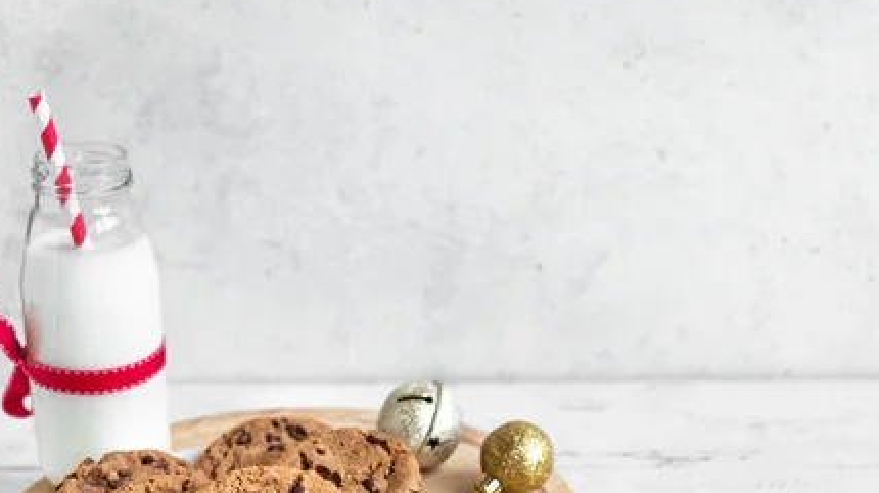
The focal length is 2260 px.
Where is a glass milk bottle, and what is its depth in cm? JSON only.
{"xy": [93, 311], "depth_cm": 103.5}
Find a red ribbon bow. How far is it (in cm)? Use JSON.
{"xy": [60, 375], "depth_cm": 104.6}
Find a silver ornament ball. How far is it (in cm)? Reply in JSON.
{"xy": [424, 422], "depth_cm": 107.8}
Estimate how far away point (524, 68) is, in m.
1.172
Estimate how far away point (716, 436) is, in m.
1.170
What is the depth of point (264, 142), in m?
1.181
